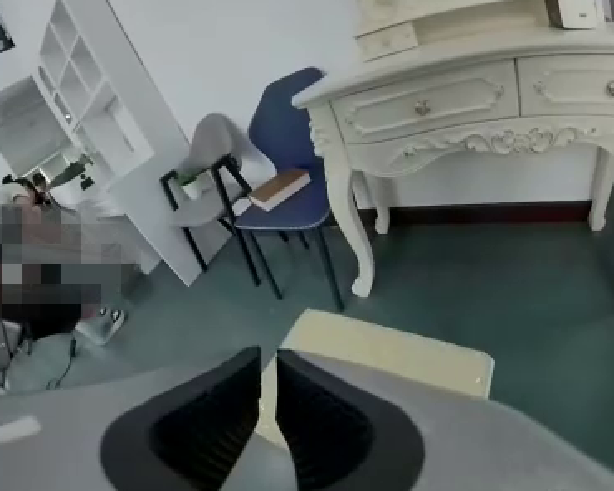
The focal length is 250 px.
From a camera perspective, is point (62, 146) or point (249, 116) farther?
point (62, 146)

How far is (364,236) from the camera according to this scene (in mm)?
817

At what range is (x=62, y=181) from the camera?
151.5 centimetres

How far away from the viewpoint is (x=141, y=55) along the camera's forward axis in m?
0.983

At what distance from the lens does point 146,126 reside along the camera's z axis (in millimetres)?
1101

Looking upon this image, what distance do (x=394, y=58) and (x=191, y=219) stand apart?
1010mm

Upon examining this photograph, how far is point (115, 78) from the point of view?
0.908 metres

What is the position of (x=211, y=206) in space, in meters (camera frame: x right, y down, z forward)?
(-0.440, -0.180, 1.099)

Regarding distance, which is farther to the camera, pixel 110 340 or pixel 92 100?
pixel 110 340

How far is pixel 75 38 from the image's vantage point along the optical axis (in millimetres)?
733

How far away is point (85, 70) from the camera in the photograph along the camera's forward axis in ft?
2.970

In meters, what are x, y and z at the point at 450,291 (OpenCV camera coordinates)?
(0.525, 0.168, 0.872)

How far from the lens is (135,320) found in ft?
4.360

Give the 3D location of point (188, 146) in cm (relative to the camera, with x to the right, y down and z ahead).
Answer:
(-70.4, -59.6, 133.6)

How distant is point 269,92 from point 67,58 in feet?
4.284

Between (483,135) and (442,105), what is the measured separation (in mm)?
111

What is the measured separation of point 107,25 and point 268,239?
1.547 meters

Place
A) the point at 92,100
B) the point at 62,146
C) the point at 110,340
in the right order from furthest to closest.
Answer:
the point at 62,146 → the point at 110,340 → the point at 92,100

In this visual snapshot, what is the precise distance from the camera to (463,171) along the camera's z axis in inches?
36.09

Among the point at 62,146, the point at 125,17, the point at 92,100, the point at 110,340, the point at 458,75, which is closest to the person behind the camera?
the point at 458,75

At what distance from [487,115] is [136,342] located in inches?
68.07

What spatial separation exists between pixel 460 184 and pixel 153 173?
1.475m

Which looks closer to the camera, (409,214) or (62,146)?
(409,214)
